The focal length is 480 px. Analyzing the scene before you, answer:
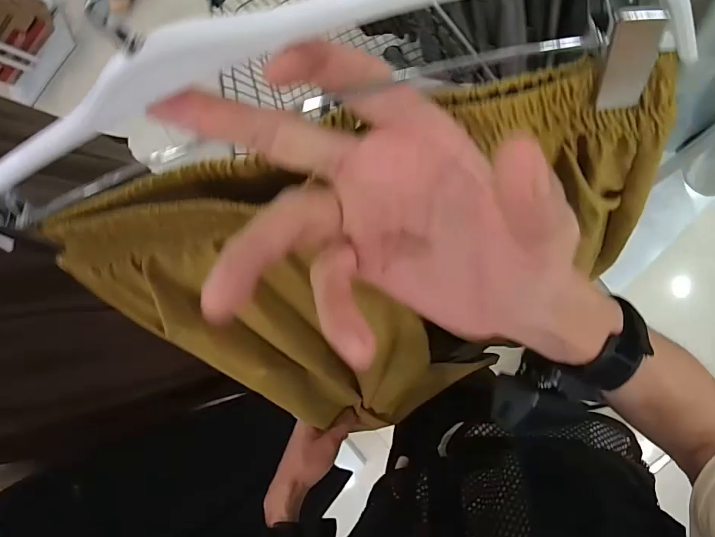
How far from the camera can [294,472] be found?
1.614ft

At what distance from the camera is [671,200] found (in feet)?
3.901

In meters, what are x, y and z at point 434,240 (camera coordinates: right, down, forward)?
(0.030, -0.011, 0.187)

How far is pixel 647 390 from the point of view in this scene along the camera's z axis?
0.248m

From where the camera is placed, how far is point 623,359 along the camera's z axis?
0.743 ft

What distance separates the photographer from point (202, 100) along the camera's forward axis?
14.5cm

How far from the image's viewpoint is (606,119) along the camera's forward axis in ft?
0.577

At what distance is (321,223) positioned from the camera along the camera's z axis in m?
0.164

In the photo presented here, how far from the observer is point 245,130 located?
0.153 m

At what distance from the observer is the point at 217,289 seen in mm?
122
